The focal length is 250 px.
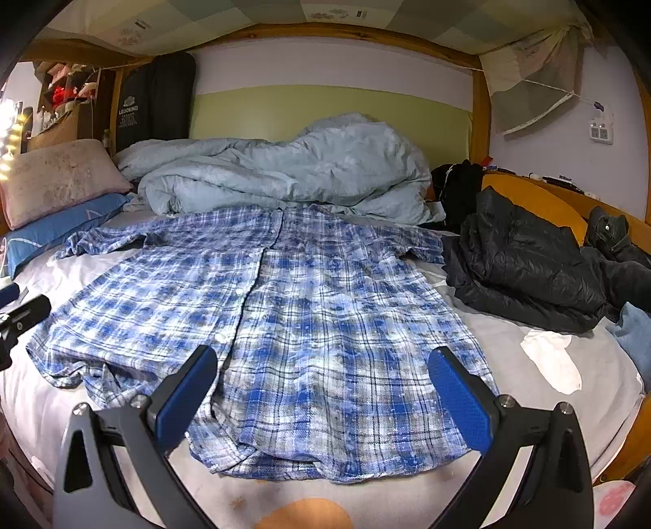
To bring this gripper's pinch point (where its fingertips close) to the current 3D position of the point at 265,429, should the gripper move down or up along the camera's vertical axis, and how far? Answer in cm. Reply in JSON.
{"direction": "down", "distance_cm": 7.5}

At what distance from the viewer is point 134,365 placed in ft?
0.57

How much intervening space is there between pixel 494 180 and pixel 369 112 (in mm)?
661

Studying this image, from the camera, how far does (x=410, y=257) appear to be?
0.49 m

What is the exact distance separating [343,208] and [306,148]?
0.867ft

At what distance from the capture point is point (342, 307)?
32.1 centimetres

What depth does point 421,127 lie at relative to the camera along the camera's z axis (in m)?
1.03

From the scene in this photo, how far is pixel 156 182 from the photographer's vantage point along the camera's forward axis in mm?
752

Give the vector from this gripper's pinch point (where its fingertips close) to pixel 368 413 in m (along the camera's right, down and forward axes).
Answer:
(0.035, 0.072, 0.046)

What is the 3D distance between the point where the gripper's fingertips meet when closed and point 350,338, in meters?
0.12

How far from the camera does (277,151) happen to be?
83.1 centimetres

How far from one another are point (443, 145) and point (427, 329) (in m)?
1.20

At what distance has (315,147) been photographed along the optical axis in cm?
81.2

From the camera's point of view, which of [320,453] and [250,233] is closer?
[320,453]

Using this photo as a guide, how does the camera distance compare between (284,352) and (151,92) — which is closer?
(284,352)

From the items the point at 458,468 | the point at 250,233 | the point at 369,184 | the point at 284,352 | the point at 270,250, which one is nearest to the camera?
the point at 458,468

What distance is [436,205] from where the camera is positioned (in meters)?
0.81

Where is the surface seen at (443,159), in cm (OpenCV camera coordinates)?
(62.6, -60.4, 109.8)

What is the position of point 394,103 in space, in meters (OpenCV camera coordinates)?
(0.350, -0.847, 0.982)

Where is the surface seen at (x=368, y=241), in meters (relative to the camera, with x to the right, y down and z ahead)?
(0.094, -0.071, 0.519)

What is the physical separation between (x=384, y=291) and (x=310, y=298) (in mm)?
108

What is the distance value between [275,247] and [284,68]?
1031 mm

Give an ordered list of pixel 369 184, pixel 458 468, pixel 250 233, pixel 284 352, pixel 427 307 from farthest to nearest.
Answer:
pixel 369 184 → pixel 250 233 → pixel 427 307 → pixel 284 352 → pixel 458 468

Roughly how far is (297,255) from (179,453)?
1.186 ft

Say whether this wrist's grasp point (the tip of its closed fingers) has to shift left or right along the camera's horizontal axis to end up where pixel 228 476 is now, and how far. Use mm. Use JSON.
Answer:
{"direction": "left", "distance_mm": 70}

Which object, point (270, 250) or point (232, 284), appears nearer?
point (232, 284)

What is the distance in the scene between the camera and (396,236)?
0.55 m
